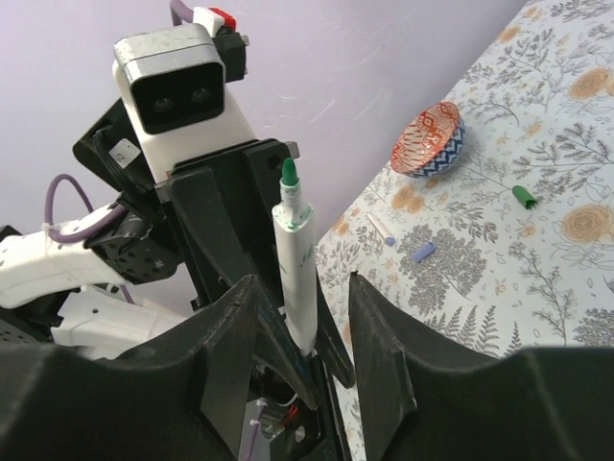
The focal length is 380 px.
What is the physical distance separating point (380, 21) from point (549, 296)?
497mm

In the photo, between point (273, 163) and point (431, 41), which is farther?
point (431, 41)

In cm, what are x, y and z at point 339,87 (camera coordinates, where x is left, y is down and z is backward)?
(-5.5, -25.4, -65.2)

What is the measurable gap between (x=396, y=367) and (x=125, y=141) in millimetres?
228

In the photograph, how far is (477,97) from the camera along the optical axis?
566 millimetres

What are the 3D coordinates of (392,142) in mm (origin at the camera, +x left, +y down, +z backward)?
(-162, -174, -713)

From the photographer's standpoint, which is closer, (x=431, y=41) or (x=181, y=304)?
(x=431, y=41)

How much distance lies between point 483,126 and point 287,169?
502 mm

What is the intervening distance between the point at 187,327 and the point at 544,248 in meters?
0.368

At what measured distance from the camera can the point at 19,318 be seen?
0.409 meters

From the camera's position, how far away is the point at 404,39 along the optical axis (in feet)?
2.055

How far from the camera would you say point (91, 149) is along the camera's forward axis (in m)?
0.247

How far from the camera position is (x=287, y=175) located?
107mm

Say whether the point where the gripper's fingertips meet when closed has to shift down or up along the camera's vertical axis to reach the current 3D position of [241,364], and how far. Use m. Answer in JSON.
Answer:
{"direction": "down", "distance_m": 0.017}

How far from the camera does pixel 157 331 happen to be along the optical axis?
0.466 metres

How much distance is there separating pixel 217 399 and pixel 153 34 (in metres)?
0.150

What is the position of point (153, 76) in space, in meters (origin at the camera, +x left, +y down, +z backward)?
(0.063, -0.065, -0.153)

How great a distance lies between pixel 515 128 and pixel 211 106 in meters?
0.423

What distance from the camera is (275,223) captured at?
11.8cm

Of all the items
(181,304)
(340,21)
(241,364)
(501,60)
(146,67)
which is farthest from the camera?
(181,304)

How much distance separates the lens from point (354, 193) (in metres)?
0.757

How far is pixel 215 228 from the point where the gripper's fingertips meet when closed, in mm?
57

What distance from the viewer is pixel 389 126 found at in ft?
2.283

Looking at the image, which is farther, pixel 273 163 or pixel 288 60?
pixel 288 60

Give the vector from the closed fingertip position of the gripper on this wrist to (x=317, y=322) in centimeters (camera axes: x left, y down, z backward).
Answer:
(-0.5, 1.8, -1.0)

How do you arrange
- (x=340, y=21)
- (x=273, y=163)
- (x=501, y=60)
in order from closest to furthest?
(x=273, y=163) < (x=501, y=60) < (x=340, y=21)

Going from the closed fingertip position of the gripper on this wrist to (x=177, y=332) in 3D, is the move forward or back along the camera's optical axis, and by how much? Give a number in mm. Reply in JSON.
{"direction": "back", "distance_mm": 61}
